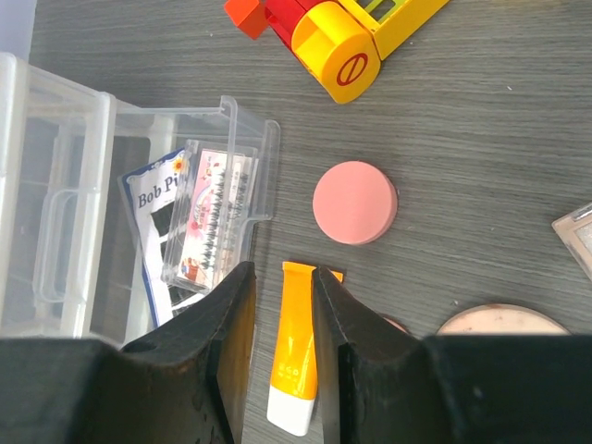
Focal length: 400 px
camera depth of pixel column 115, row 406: 3.8cm.
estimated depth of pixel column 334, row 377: 7.7cm.
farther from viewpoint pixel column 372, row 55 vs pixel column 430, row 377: Pixel column 372, row 55.
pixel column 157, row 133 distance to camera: 35.6cm.
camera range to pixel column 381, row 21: 23.3cm.
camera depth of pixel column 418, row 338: 25.8cm.
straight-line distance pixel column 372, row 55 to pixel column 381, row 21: 2.1cm.
